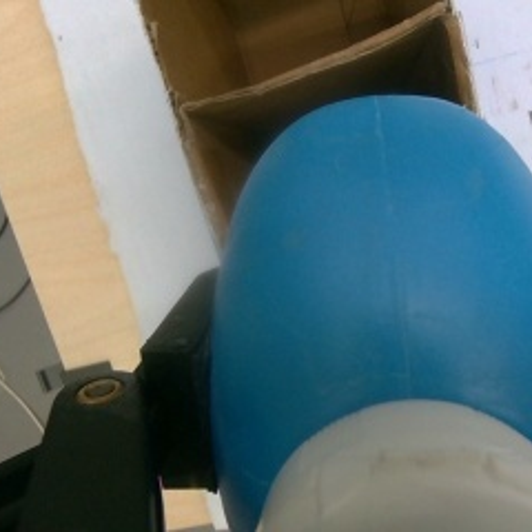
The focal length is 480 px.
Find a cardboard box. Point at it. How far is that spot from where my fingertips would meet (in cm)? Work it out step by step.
Where the fingertips would meet: at (371, 299), depth ≈ 11.4 cm
Cardboard box: at (262, 60), depth ≈ 31.4 cm
Forward = object depth − fingertip depth = 31.4 − 11.4 = 20.0 cm
Right of the fingertips ≈ -5.4 cm
Down from the fingertips ≈ -14.3 cm
Straight-line distance = √(forward² + right² + down²) = √(20.0² + (-5.4)² + (-14.3)²) = 25.2 cm
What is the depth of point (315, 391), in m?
0.066
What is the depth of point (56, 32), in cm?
33.3
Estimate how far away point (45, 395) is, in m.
1.139
